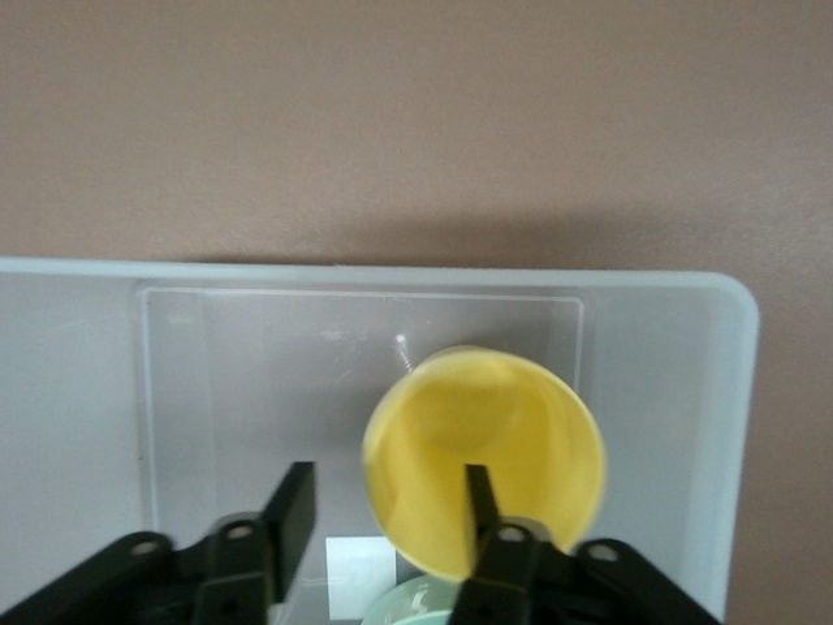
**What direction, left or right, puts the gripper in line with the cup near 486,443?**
I'm going with right.

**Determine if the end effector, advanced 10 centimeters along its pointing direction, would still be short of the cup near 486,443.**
No

